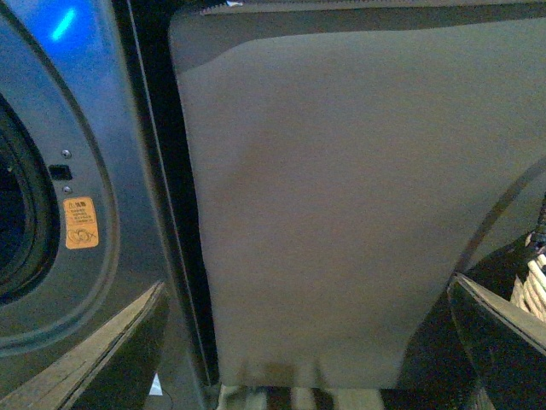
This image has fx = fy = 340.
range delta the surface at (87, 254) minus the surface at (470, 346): 0.282 meters
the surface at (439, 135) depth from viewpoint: 0.304 meters
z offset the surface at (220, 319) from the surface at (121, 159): 0.144 meters
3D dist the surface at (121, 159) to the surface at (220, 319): 0.249 meters
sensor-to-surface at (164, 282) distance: 0.376 meters
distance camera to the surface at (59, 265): 0.381 meters
